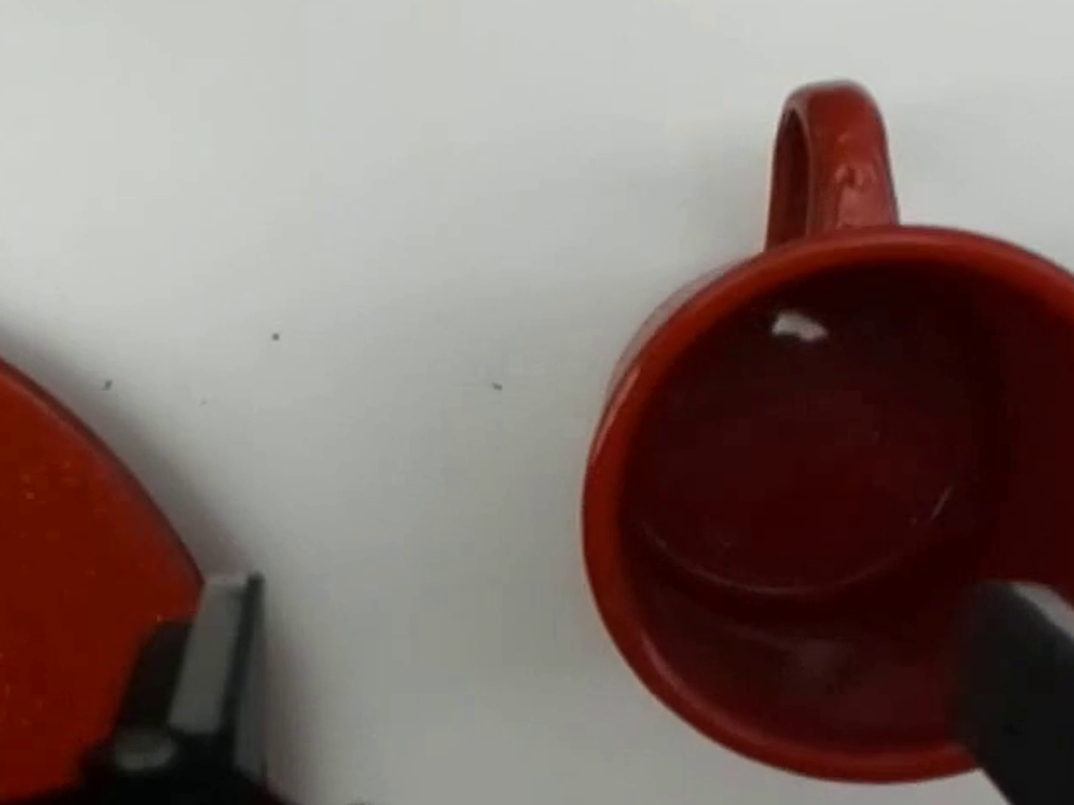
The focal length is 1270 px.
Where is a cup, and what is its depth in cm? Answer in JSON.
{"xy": [890, 437], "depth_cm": 26.9}
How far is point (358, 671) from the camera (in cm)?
30.7
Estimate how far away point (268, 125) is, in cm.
28.7
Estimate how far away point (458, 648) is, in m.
0.30
